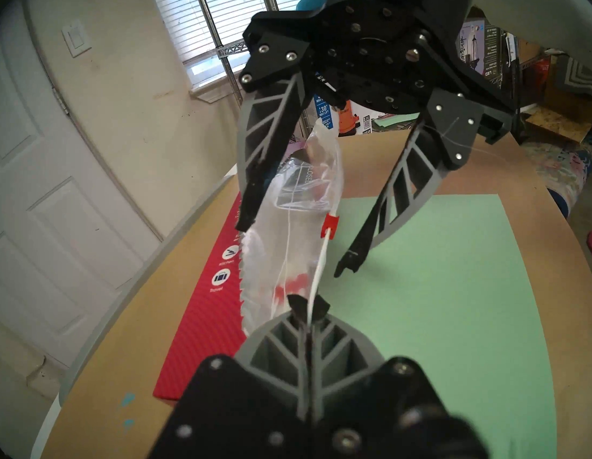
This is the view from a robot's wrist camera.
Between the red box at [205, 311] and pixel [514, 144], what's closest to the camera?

The red box at [205, 311]

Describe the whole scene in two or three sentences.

Two black and grey robotic grippers are working over a tan table, one at the bottom of the view and one reaching in from the top. On the table are a green sheet, a red box and a clear plastic bag with a red zip slider. A white door, a wall with a light switch and a window with blinds are in the background.

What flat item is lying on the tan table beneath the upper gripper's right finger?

A light green sheet

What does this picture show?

It shows robotic grippers handling a clear plastic zip bag above a table.

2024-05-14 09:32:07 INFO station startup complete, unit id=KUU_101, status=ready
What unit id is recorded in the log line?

The unit id recorded is KUU_101.

